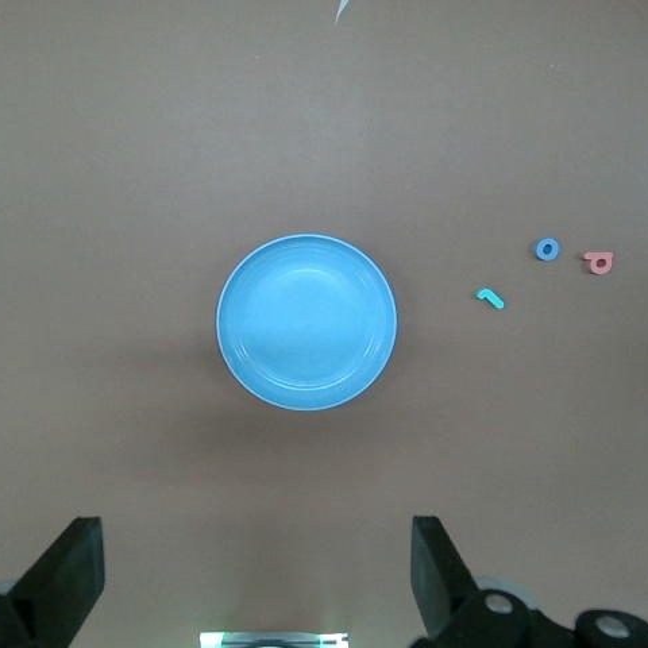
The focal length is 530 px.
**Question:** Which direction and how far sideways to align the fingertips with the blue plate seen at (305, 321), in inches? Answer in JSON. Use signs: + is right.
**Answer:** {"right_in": 1.0}

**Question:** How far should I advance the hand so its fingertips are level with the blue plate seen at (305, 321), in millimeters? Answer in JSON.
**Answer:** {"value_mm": 432}

